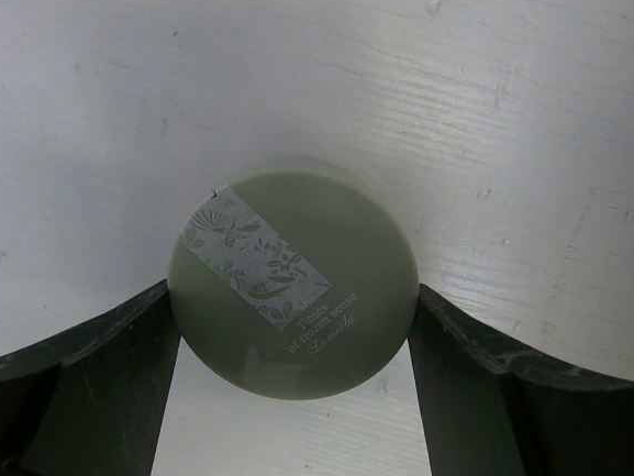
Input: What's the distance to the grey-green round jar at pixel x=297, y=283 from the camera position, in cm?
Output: 12.6 centimeters.
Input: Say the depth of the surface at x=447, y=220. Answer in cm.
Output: 14.9 centimeters.
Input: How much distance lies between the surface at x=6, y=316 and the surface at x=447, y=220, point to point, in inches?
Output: 6.8 inches.
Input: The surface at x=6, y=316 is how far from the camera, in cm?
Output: 16.6 centimeters.
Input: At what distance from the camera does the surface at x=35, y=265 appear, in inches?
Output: 6.2 inches.
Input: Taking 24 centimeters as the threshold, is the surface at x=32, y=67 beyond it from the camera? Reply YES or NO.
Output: NO.
